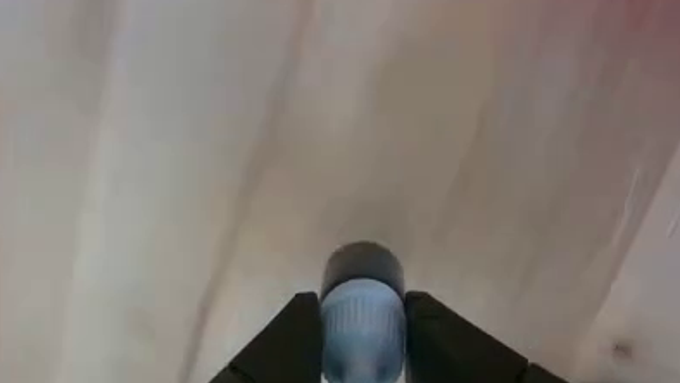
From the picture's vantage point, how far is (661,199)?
0.130m

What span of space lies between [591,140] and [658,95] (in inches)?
0.64

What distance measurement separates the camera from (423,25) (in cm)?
13.1

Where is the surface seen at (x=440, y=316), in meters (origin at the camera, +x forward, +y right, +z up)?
(0.095, 0.017, -0.021)

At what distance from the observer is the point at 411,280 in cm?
14.1

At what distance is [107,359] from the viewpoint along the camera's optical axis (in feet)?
0.515

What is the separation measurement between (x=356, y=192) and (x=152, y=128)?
0.178 feet

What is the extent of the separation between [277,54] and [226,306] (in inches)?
2.62

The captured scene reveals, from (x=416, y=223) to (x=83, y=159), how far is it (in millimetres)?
89

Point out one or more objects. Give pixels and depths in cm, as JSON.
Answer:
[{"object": "food coloring bottle", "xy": [361, 340], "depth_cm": 9.4}]

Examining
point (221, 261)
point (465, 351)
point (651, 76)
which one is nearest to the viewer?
point (465, 351)

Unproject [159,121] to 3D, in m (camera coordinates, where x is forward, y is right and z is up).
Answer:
(0.142, -0.046, 0.018)

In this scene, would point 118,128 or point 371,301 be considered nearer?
point 371,301

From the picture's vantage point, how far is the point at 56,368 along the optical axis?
0.160m

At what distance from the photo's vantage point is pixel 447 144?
13.4 cm

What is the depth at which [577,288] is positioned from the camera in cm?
13.6

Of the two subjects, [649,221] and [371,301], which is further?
[649,221]

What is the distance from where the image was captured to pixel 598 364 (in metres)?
0.139
